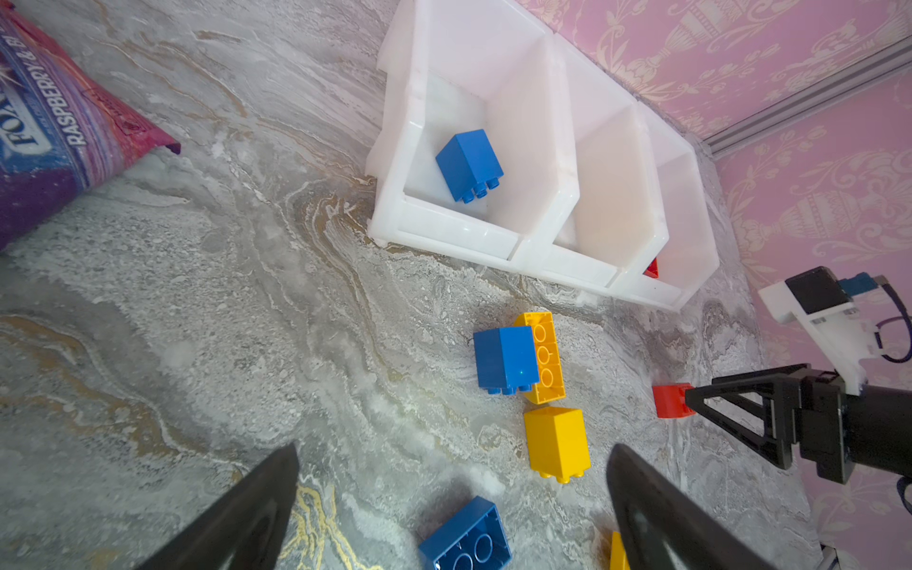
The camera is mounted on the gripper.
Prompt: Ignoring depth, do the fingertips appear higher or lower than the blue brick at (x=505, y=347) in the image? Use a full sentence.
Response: The fingertips are lower in the image.

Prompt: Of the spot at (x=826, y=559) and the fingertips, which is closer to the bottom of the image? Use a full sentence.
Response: The spot at (x=826, y=559) is nearer the bottom of the image than the fingertips.

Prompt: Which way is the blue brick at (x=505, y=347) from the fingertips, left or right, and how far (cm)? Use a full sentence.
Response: The arm's lateral step to align the jaws with the blue brick at (x=505, y=347) is 3.6 centimeters to the right.

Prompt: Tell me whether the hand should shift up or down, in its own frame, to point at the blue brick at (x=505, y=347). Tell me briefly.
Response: Move down.

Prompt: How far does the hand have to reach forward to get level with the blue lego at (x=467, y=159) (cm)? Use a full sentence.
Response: For the fingertips to be even with the blue lego at (x=467, y=159), the arm must advance 18.8 centimeters.

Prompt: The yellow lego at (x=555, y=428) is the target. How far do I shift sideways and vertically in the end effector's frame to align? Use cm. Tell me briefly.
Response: Shift 7.4 centimeters to the right and 10.4 centimeters down.

